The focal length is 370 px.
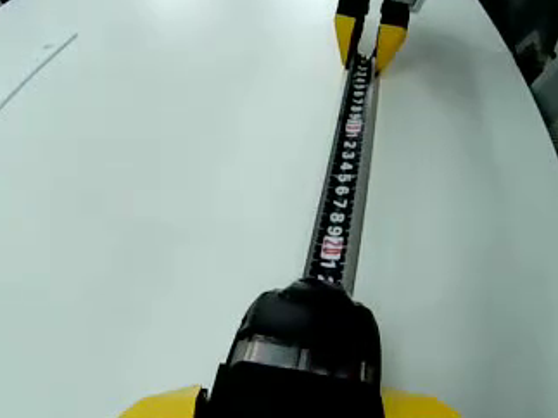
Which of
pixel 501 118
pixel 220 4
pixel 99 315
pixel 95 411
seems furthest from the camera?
pixel 220 4

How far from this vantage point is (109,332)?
0.593 feet

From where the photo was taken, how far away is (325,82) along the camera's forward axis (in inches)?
12.11

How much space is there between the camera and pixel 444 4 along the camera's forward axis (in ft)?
1.45

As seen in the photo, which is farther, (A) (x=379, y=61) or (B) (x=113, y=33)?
(B) (x=113, y=33)

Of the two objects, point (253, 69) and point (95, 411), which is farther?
point (253, 69)

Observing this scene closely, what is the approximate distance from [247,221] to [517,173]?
0.20m

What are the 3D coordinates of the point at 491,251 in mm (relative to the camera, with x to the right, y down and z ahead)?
(130, 26, 198)

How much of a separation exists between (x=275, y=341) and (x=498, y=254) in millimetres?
168

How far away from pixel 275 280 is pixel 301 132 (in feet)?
0.40

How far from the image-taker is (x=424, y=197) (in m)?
0.23

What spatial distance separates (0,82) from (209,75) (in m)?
0.34

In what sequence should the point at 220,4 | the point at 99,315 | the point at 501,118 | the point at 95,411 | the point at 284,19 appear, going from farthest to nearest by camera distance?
the point at 220,4, the point at 284,19, the point at 501,118, the point at 99,315, the point at 95,411

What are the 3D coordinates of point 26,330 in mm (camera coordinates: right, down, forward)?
(-158, 74, 180)

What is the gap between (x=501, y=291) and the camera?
0.18 m

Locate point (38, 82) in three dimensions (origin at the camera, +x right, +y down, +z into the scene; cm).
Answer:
(-29.5, -15.3, 36.0)

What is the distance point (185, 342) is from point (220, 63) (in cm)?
26.4

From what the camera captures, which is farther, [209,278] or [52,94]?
[52,94]

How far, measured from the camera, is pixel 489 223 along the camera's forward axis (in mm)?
210

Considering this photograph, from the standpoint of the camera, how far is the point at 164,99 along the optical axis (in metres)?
0.30

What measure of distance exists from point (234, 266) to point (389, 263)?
87mm

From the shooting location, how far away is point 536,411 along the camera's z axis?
136 mm

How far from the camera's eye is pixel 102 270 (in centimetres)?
20.5
